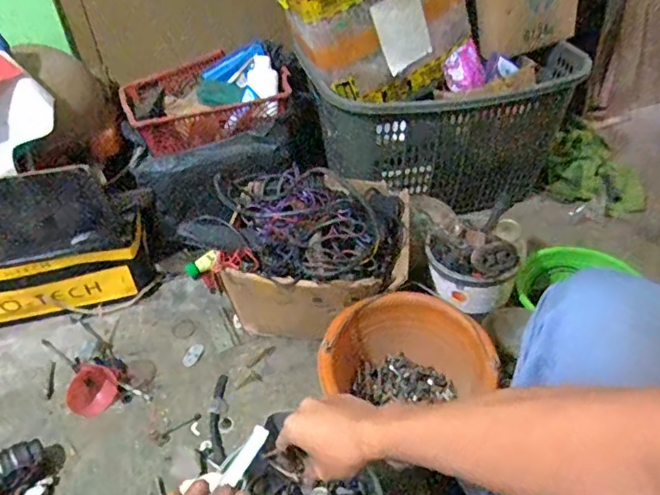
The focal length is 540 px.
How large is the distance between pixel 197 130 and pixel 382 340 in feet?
1.81

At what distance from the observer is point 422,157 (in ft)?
3.62

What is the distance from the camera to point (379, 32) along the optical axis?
1012 millimetres

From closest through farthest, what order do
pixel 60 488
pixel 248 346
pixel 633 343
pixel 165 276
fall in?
1. pixel 633 343
2. pixel 60 488
3. pixel 248 346
4. pixel 165 276

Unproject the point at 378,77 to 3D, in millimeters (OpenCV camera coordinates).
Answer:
(94, -332, 1056)

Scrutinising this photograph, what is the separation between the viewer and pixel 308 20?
95.5 cm

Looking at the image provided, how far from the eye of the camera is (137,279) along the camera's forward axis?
1.10m

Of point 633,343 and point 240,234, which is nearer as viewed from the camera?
point 633,343

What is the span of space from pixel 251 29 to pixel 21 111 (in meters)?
0.55

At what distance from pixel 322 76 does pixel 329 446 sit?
29.21 inches

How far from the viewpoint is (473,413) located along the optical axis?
1.355 feet

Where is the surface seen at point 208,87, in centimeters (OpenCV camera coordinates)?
(-26.1, -34.5, 116.2)

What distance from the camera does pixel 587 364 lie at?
16.37 inches

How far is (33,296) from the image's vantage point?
3.437ft

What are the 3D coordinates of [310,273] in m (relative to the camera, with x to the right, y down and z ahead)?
(-0.030, 0.039, 0.825)

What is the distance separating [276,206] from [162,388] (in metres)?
0.38

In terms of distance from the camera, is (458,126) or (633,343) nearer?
(633,343)

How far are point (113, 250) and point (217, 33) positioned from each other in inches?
21.72

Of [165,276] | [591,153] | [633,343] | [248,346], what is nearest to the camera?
[633,343]

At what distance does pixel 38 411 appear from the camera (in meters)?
0.94

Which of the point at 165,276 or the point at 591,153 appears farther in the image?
the point at 591,153

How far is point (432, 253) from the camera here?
3.024ft
